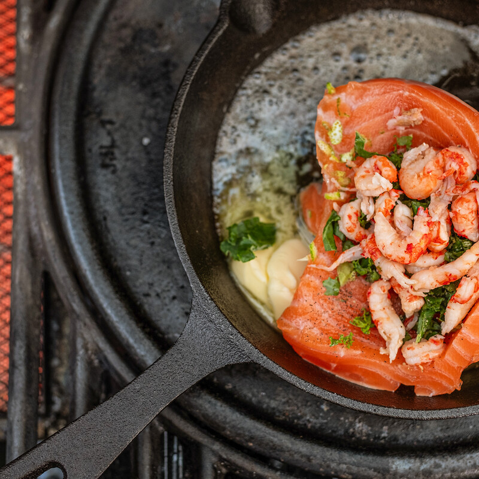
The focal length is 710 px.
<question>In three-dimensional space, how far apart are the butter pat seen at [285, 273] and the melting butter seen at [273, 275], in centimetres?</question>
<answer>~0.6 cm</answer>
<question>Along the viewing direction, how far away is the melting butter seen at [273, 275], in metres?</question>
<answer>~0.374 m</answer>
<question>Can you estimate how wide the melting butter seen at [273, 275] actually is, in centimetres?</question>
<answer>~3.8 cm</answer>
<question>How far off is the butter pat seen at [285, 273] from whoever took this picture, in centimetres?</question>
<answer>~37.3 cm</answer>
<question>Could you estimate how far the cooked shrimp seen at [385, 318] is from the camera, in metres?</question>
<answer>~0.344 m</answer>
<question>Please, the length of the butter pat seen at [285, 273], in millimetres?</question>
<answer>~44 mm</answer>
